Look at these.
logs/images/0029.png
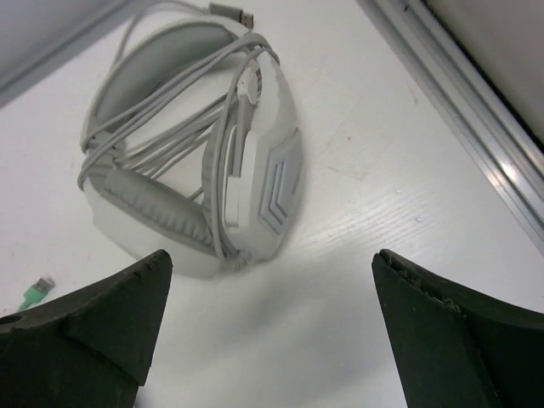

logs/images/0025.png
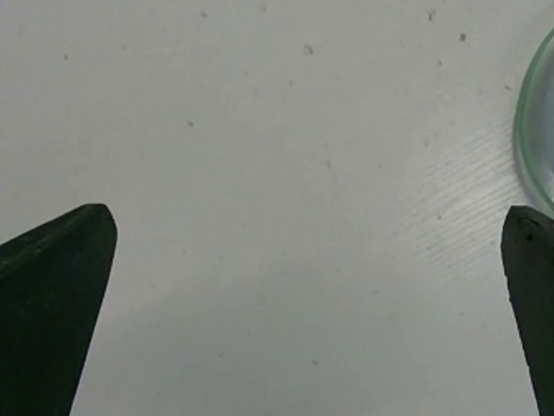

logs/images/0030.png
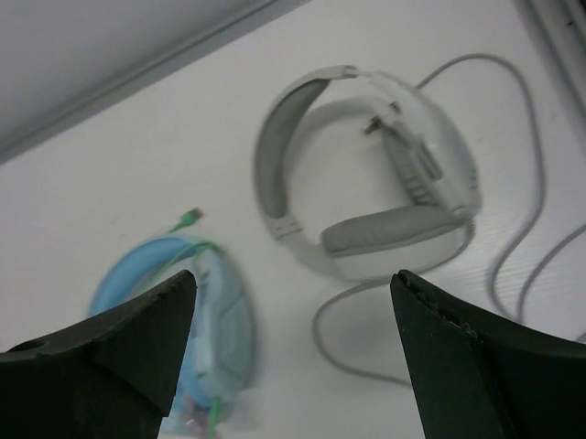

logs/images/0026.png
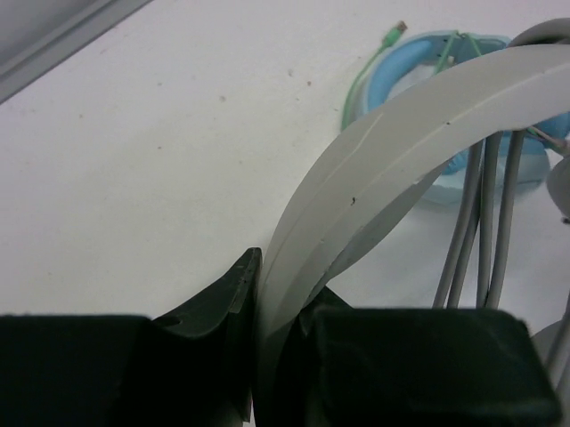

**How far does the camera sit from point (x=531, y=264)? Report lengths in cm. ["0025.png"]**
12.6

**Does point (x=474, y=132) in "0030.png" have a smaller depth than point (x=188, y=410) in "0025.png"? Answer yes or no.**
yes

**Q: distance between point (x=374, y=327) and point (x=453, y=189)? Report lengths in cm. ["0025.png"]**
10.5

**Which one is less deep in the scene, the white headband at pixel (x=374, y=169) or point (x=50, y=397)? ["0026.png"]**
point (x=50, y=397)

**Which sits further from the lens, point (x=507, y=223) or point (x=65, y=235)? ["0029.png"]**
point (x=65, y=235)

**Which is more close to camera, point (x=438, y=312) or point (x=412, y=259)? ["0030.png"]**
point (x=438, y=312)

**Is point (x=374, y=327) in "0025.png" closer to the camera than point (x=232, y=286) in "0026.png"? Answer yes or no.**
no

